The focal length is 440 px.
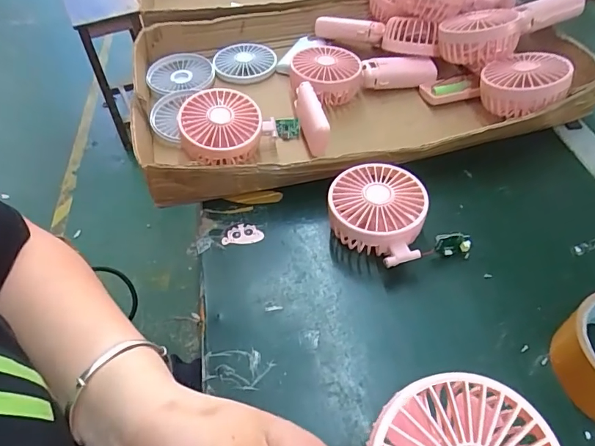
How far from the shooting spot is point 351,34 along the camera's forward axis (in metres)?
0.604

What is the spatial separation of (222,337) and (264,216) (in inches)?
5.35

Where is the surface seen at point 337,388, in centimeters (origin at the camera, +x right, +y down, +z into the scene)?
(3.0, 12.4, 32.8)

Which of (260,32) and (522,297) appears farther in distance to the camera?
(260,32)

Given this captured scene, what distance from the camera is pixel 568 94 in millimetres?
457

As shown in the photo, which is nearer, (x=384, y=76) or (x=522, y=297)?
(x=522, y=297)

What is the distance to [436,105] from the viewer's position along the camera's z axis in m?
0.535

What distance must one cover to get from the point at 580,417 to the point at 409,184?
218 mm

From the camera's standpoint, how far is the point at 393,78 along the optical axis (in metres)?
0.551

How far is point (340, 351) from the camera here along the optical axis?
0.348 metres

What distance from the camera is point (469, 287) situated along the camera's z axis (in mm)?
381

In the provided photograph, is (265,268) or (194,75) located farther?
(194,75)

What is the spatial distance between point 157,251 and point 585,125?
1143mm

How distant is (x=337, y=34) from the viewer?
61.1cm

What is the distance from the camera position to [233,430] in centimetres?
20.2

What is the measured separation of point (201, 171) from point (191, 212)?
93.1cm

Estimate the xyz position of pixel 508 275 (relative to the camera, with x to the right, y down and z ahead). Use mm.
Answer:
(187, 46, 387)

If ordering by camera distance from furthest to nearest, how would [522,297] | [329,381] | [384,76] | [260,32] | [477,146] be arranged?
[260,32] > [384,76] > [477,146] > [522,297] > [329,381]

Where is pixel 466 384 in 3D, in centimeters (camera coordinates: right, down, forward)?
(8.1, 7.7, 20.9)

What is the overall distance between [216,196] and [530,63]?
1.212ft

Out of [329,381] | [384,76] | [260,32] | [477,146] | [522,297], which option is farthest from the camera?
[260,32]

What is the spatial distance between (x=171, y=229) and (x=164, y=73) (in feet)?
2.728

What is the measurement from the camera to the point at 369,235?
37.4 centimetres
